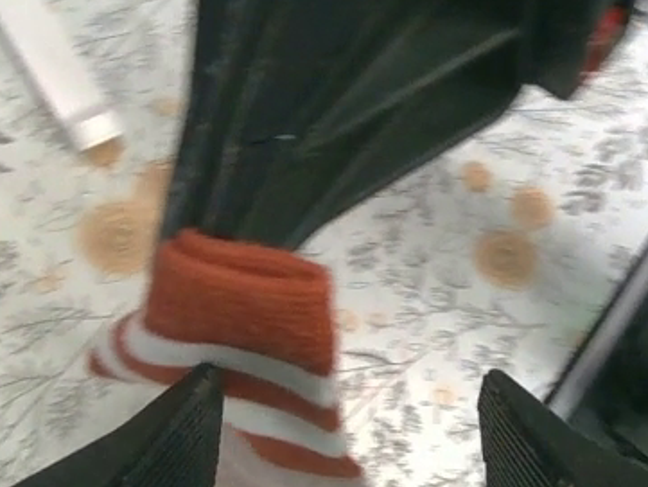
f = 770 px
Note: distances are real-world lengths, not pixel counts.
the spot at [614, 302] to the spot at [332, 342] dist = 0.376 m
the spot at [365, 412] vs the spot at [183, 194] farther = the spot at [365, 412]
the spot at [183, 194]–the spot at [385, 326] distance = 0.305 m
